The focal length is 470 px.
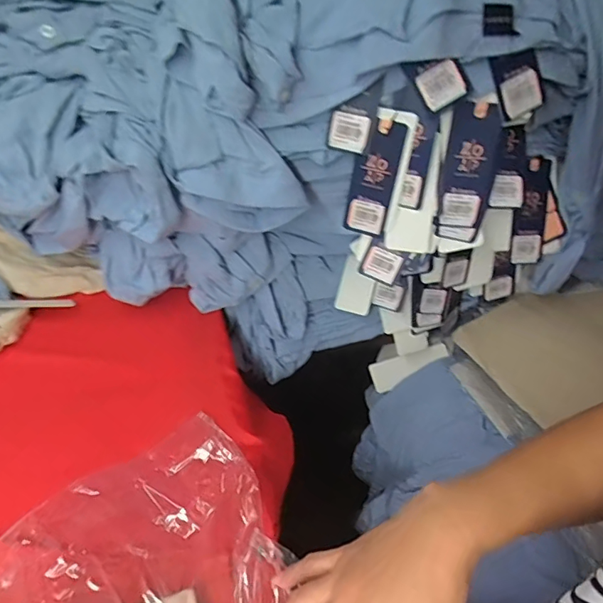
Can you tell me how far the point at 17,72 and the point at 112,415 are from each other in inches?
13.11

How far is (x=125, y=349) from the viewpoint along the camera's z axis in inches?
20.60

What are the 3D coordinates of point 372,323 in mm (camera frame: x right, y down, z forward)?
(97, 31, 647)

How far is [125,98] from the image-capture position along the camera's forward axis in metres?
0.43

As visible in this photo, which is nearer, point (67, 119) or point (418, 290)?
point (67, 119)

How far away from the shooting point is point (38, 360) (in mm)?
505

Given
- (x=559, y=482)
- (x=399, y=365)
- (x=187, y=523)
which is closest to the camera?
(x=559, y=482)

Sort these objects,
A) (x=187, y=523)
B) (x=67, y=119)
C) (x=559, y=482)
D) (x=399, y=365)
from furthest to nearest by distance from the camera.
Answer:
(x=399, y=365) → (x=67, y=119) → (x=187, y=523) → (x=559, y=482)

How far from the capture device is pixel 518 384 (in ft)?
1.84

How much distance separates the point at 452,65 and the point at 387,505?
0.55m

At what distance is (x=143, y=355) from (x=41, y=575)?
237mm

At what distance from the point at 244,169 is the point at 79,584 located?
1.175ft

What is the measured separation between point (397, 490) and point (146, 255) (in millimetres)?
456

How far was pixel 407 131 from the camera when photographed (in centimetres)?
44.2

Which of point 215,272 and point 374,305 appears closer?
point 215,272

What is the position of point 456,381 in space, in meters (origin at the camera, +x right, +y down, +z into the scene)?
(0.219, 0.113, 0.662)

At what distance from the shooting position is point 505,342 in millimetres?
593

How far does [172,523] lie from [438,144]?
1.349ft

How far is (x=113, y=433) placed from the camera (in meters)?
0.47

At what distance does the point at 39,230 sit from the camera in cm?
47.5

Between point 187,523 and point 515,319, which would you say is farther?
point 515,319

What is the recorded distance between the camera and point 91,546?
347mm

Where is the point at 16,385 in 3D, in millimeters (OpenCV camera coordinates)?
(-295, 87, 487)
